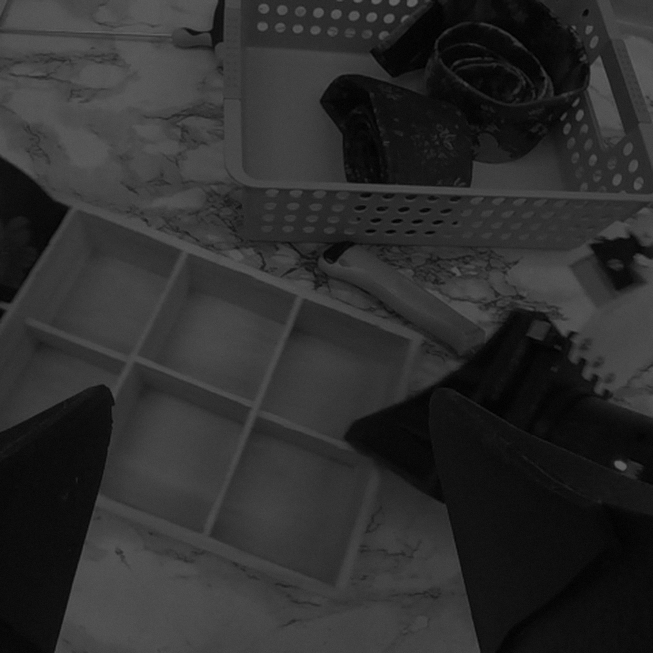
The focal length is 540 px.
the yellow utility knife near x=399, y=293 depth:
37.2 centimetres
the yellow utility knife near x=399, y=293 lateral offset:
8.0 centimetres right
